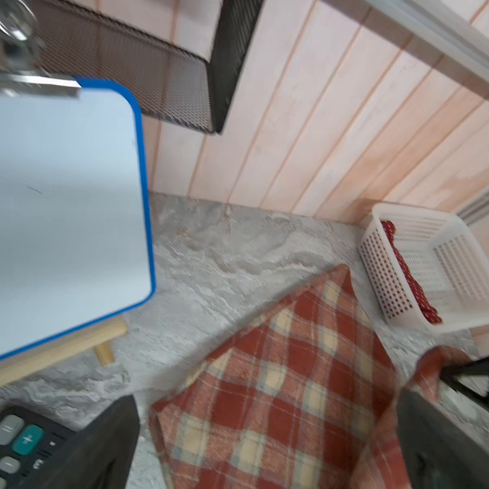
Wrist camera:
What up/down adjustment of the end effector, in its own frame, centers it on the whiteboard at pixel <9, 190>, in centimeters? up: 4.0
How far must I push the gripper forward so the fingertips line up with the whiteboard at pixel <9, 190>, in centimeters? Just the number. 11.5
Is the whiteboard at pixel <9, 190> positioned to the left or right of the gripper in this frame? left
